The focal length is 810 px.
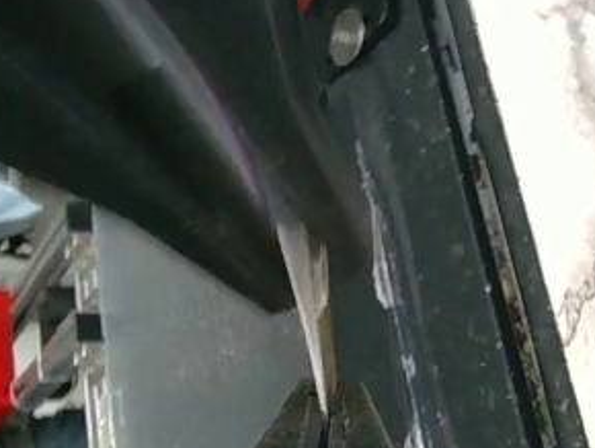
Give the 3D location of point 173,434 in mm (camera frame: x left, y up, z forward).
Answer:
(97, -167, 635)

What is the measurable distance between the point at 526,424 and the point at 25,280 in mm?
799

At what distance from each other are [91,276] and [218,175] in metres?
0.755

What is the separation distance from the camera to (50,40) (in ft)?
0.326

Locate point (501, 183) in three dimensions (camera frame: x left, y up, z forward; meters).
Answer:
(-0.089, 0.017, 0.345)

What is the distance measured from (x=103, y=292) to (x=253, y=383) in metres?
0.334

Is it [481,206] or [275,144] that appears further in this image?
[481,206]

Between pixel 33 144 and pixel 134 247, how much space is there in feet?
2.136

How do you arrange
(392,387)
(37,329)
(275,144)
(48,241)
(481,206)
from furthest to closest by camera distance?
(37,329) → (48,241) → (392,387) → (481,206) → (275,144)

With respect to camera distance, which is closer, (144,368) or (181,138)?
(181,138)

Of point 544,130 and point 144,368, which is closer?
point 544,130

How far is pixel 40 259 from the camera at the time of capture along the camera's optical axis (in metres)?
0.939

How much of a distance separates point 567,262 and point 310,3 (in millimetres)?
243

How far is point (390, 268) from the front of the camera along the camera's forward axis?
0.404m

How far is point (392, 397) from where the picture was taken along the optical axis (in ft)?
1.285

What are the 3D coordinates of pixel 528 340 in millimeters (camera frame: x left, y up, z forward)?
(-96, -48, 327)

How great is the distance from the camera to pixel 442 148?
378 mm

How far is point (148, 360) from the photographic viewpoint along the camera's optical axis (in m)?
0.695

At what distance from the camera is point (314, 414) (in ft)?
0.398

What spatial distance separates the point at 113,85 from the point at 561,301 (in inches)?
9.44

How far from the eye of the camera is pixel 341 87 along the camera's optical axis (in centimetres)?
45.5

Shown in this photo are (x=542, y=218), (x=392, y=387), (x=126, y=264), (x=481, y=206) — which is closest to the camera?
(x=542, y=218)

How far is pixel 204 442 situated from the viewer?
1.926 ft
